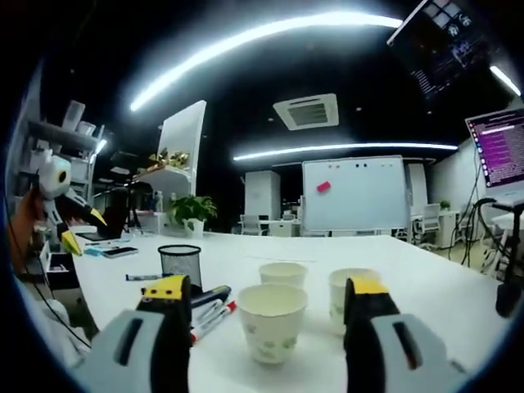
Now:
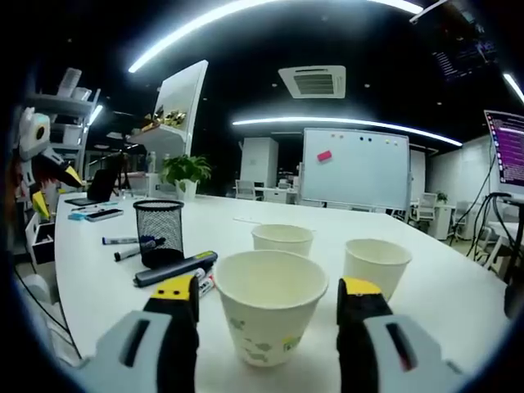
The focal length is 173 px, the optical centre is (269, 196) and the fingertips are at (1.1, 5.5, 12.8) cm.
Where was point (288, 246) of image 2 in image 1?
[290, 279]
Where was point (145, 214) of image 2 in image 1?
[168, 258]
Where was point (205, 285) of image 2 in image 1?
[224, 311]
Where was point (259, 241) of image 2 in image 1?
[265, 276]
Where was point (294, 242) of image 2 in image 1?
[295, 276]
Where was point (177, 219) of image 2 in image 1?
[196, 261]
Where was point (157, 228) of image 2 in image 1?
[180, 269]
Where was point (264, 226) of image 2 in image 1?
[268, 264]
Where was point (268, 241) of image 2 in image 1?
[272, 277]
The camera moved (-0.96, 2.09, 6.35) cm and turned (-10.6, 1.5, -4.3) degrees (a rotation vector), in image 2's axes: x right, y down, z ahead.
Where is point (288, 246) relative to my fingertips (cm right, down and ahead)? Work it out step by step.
Match in image 1: (290, 279)
Lens distortion: small
Corrected for the turn = (290, 279) rotated by (10.6, -1.5, 4.3) degrees = (279, 243)
Shift in x = 279 - 288 = -9 px, too small to triangulate
Estimated depth ≈ 16.6 cm
Right of the camera ≈ 1.9 cm
Down from the camera ≈ 5.0 cm
From the fingertips = (right, down, depth) - fingertips = (1.9, 5.0, 16.6) - (1.1, 5.5, 12.8) = (0.8, -0.5, 3.8) cm
Would the fingertips close on that exact spot? no
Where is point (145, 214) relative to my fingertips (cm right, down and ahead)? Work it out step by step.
Match in image 1: (168, 258)
Lens distortion: too large to triangulate
Estimated depth ≈ 19.7 cm
Right of the camera ≈ -17.6 cm
Down from the camera ≈ 2.4 cm
From the fingertips = (right, down, depth) - fingertips = (-17.6, 2.4, 19.7) - (1.1, 5.5, 12.8) = (-18.7, -3.1, 6.9) cm
Would the fingertips close on that exact spot? no
